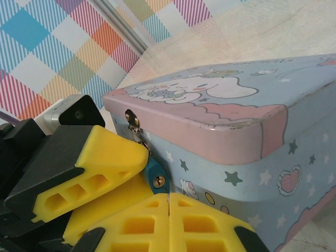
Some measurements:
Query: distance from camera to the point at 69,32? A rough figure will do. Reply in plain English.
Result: In camera coordinates, the point at 69,32 has a depth of 0.67 metres.
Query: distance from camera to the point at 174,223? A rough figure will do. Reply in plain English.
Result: In camera coordinates, the point at 174,223 has a depth of 0.07 metres.
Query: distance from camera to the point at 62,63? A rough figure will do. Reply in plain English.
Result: In camera coordinates, the point at 62,63 has a depth of 0.66 metres.
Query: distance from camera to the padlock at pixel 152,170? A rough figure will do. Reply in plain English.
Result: In camera coordinates, the padlock at pixel 152,170 has a depth of 0.12 metres.
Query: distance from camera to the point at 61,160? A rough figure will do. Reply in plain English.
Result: In camera coordinates, the point at 61,160 has a depth of 0.11 metres.
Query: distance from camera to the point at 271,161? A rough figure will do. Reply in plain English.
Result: In camera coordinates, the point at 271,161 has a depth of 0.08 metres.
